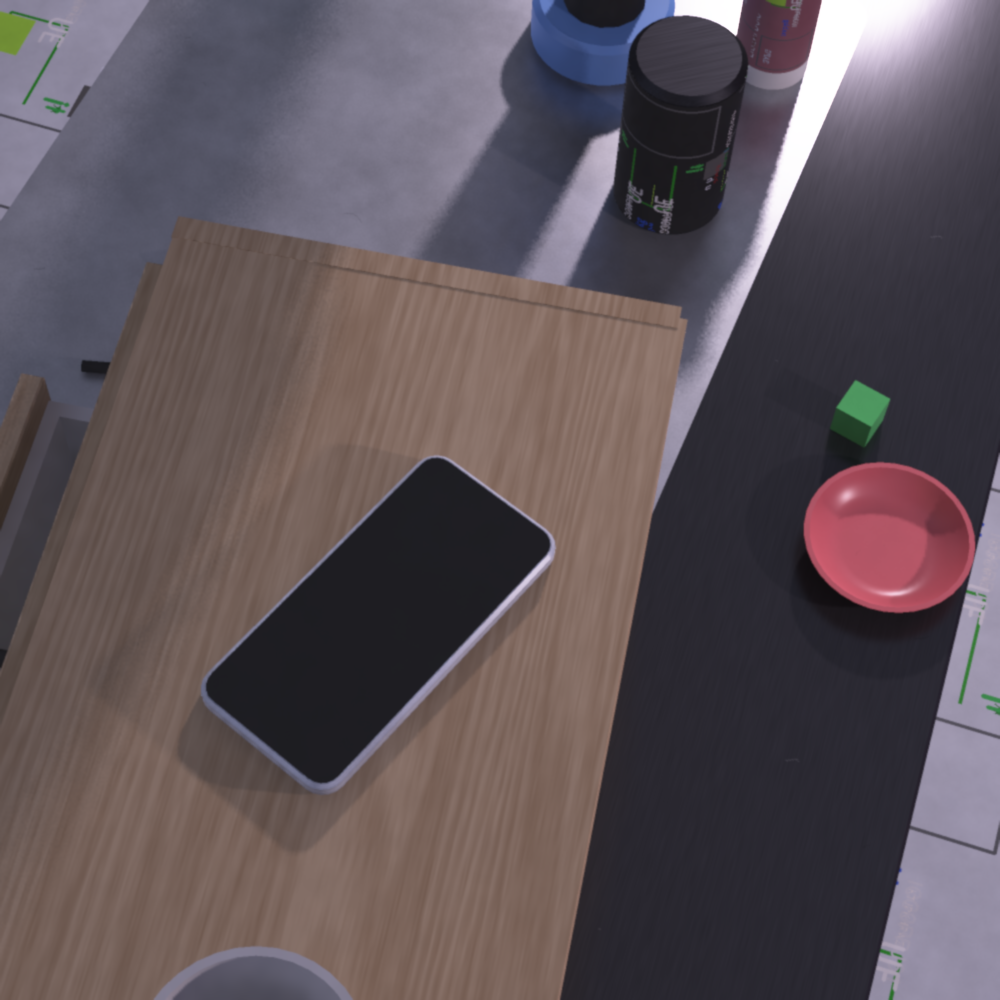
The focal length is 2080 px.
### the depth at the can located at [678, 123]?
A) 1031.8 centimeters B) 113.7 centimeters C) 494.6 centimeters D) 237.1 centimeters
B

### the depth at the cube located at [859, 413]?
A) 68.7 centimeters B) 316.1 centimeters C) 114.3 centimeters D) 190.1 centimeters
C

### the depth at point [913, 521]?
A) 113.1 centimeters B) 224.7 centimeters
A

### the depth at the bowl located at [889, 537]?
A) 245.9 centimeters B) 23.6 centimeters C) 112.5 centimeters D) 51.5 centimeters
C

